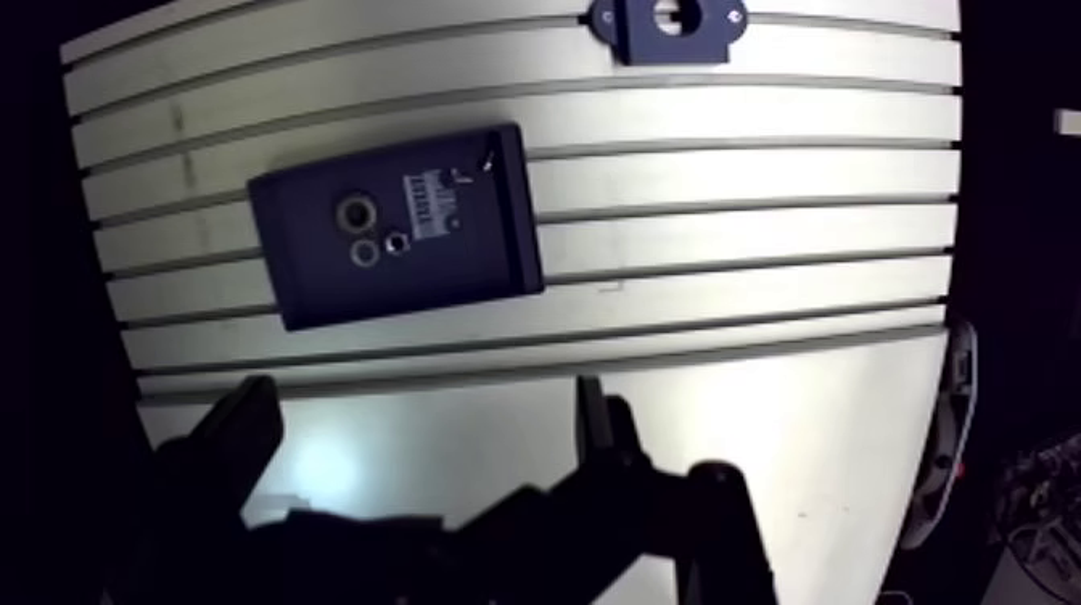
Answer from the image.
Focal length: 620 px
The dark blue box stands 3 cm high.
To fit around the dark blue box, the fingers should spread 13 cm.
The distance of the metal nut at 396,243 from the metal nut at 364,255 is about 3 cm.
